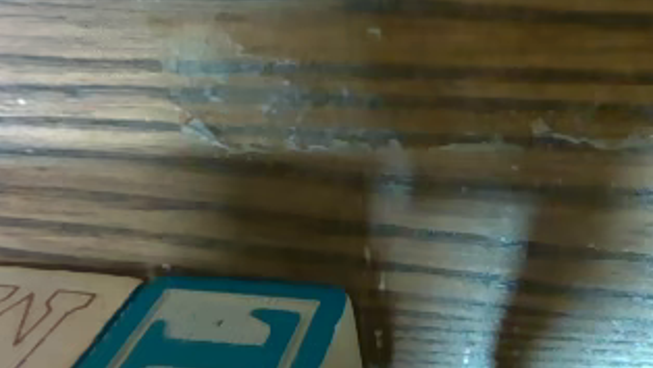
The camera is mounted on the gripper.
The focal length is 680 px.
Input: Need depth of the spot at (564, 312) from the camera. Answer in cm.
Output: 9 cm
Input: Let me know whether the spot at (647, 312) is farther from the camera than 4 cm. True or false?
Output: True
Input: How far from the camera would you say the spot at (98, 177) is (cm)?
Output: 10 cm
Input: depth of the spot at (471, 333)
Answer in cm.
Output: 9 cm
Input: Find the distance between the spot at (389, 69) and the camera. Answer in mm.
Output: 75 mm
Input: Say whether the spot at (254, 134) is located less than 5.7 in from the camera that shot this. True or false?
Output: True
